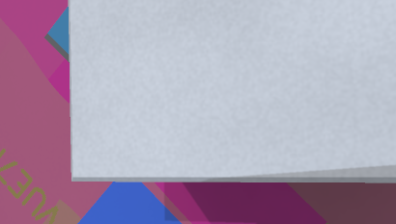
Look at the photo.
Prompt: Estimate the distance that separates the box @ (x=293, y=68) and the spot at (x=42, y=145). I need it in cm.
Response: Around 8.6cm

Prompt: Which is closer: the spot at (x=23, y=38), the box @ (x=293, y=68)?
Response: The box @ (x=293, y=68)

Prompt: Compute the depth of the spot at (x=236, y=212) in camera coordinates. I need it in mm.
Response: Around 128mm

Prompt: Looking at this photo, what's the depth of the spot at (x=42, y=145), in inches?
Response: Around 5.7in

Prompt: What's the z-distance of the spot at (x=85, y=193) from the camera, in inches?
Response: Around 5.5in

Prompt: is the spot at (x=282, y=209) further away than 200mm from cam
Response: No

